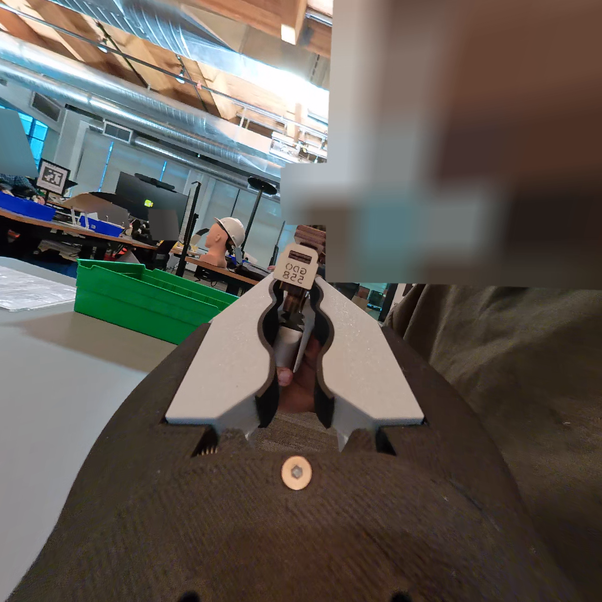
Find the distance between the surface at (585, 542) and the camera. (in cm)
12.1
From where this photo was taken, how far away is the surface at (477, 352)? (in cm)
22.6
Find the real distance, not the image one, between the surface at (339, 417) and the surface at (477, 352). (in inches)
8.4
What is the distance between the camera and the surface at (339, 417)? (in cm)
7.1
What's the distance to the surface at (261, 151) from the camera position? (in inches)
178.0
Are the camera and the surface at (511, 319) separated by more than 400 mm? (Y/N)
N
